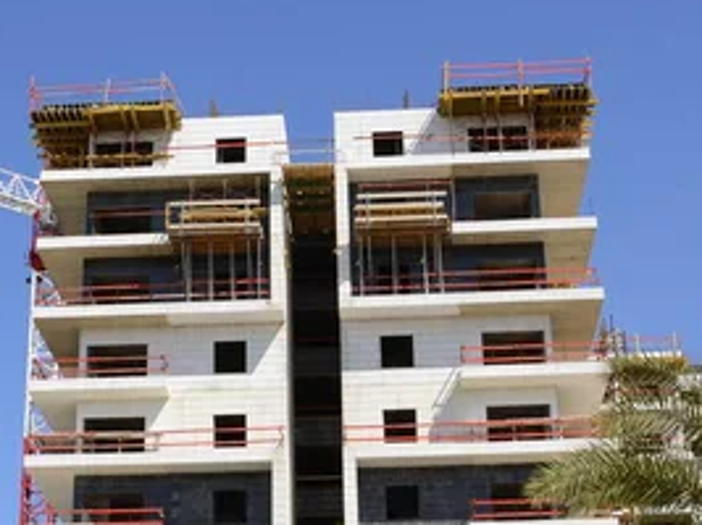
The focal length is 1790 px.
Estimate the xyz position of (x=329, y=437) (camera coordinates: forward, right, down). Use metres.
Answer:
(71.99, -0.85, 7.01)

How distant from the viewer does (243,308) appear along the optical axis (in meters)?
66.8

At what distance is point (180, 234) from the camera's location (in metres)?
67.2

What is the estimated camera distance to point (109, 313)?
66724 mm

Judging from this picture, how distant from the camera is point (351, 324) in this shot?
6746cm

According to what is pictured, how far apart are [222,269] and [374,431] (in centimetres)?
898

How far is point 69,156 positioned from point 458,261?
16415 millimetres

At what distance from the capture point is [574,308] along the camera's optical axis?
67189 mm

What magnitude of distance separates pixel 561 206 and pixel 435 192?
6.83 m

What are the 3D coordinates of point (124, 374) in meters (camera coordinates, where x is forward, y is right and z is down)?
(67.26, -8.53, 4.23)

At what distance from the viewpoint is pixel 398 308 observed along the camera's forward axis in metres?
66.6

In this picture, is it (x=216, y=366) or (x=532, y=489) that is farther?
(x=216, y=366)

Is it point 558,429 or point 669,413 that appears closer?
point 669,413

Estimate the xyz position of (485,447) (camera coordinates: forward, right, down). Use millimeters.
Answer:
(63512, 4704, 6519)

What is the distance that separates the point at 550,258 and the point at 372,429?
419 inches

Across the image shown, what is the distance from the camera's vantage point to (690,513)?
43339 millimetres

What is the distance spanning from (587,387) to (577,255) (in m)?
6.55

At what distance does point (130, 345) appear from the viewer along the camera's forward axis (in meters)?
67.8

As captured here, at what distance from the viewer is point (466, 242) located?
69.0 metres

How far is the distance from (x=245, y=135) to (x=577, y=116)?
13118 millimetres

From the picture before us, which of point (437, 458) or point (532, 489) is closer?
point (532, 489)
